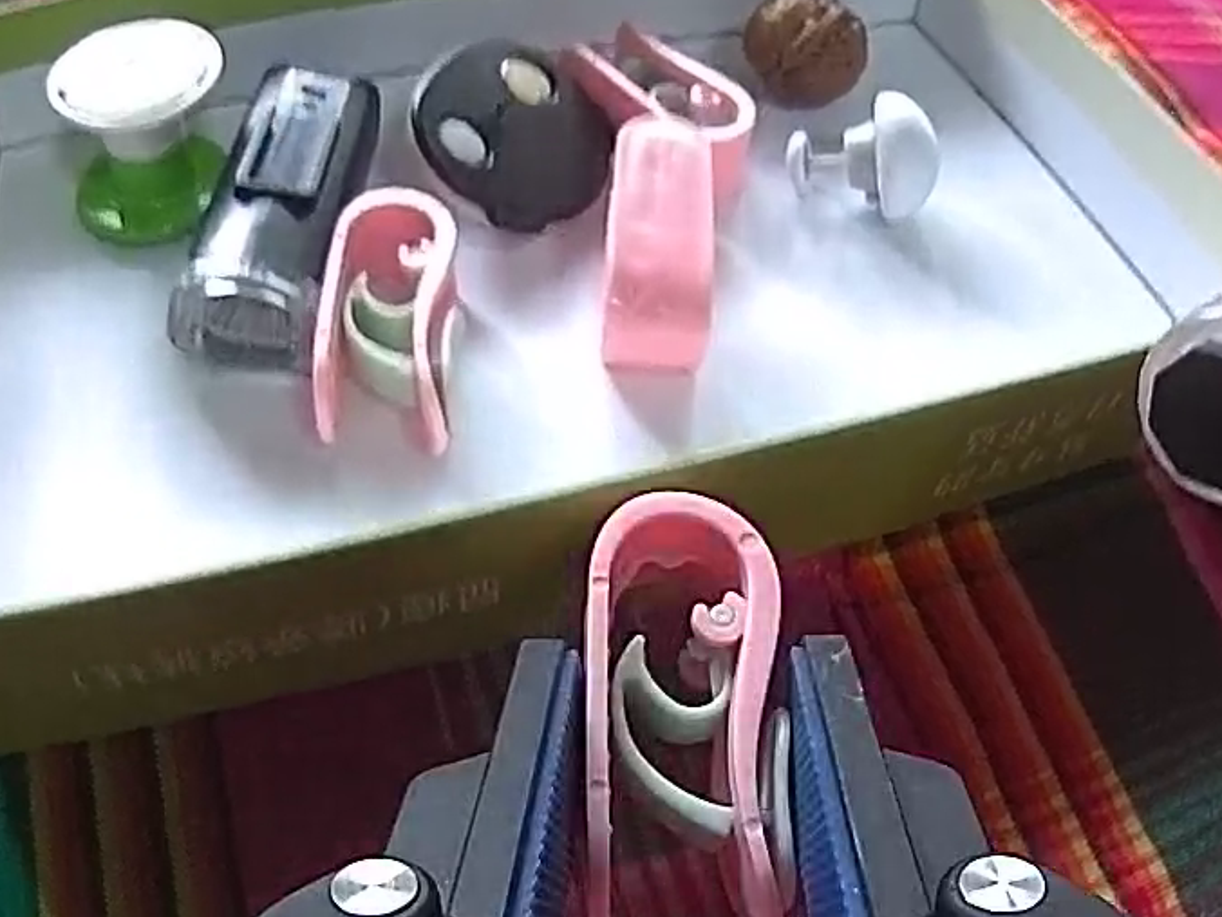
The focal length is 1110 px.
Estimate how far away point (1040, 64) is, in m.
0.249
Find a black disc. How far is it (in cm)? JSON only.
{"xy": [510, 136], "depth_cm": 20.5}
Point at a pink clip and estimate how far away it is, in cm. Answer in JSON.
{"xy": [682, 699], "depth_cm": 12.4}
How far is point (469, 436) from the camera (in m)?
0.181
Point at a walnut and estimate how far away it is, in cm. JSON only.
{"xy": [805, 44], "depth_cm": 23.8}
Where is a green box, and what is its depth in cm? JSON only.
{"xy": [248, 644], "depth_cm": 13.3}
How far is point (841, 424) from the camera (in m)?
0.146
